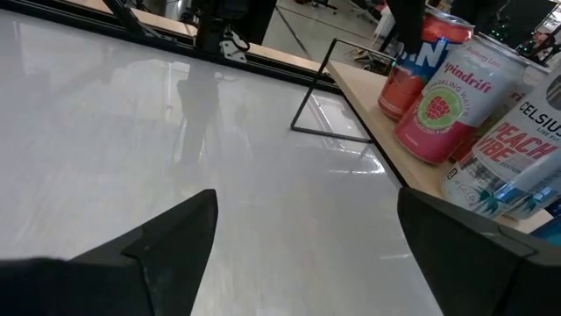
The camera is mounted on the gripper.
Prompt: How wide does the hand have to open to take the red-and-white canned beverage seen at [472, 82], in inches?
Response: 2.4 in.

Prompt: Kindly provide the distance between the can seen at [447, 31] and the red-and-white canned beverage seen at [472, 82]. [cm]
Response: 8.0 cm.

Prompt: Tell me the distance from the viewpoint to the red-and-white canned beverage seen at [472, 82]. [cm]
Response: 25.4 cm.

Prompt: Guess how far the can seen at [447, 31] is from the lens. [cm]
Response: 29.9 cm.

